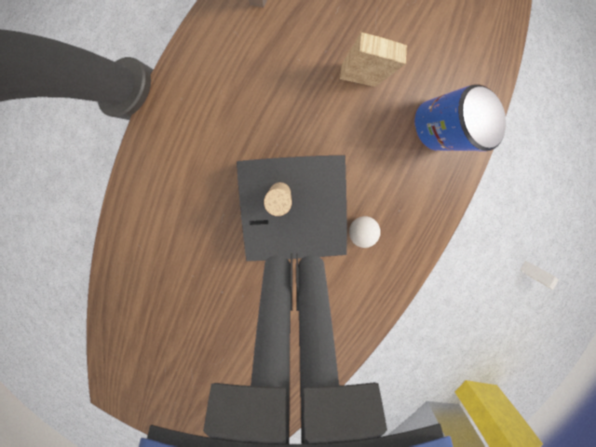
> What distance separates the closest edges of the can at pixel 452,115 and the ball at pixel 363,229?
Roughly 127 millimetres
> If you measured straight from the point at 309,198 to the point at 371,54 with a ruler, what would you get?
Roughly 164 millimetres
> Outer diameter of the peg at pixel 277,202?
Roughly 23 millimetres
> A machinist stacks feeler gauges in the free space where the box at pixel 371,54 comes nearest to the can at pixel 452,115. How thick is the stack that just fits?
Roughly 65 millimetres
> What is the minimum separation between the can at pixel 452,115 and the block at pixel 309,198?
Roughly 118 millimetres
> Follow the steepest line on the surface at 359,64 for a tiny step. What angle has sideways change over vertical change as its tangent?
Roughly 0°
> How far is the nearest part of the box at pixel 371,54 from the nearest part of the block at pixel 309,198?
Roughly 102 millimetres
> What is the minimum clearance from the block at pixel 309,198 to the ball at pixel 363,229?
Roughly 11 millimetres
